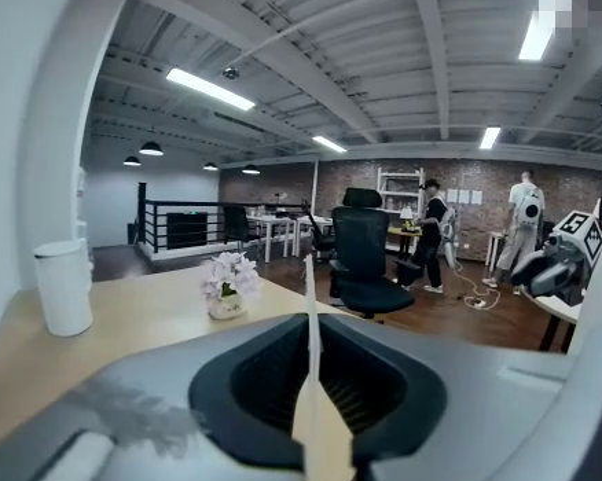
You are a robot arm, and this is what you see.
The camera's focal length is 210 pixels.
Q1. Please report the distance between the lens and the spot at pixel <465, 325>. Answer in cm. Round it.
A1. 171 centimetres

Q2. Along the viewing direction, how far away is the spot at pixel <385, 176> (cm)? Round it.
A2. 431 centimetres

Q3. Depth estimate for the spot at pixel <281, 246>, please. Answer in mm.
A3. 4442 millimetres

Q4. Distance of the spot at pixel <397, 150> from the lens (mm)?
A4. 4084 millimetres

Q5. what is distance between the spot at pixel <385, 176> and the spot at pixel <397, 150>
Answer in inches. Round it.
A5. 26 inches

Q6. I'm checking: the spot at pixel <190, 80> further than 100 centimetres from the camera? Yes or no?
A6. yes

